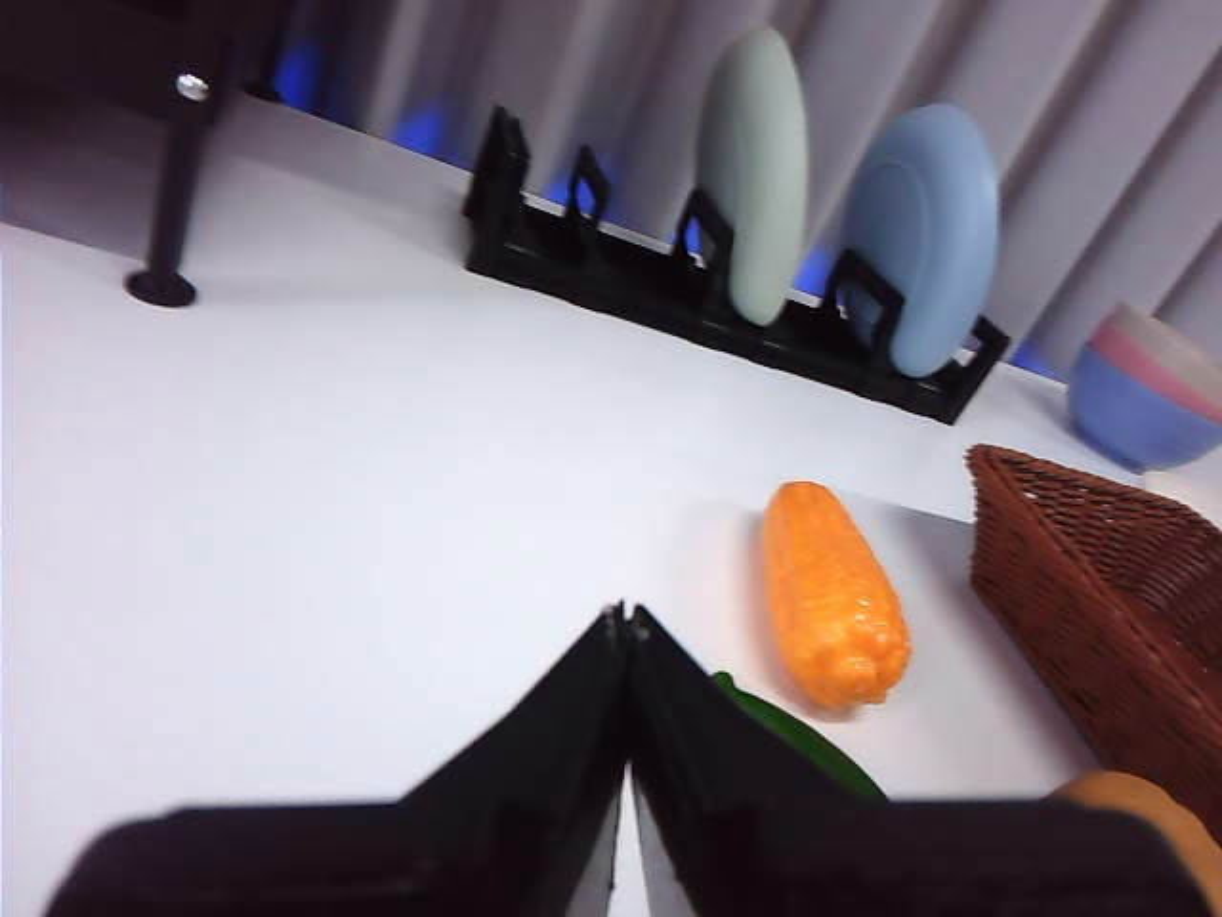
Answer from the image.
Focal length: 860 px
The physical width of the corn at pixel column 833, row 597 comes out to 1.9 inches.
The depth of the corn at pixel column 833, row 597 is 12.6 inches.
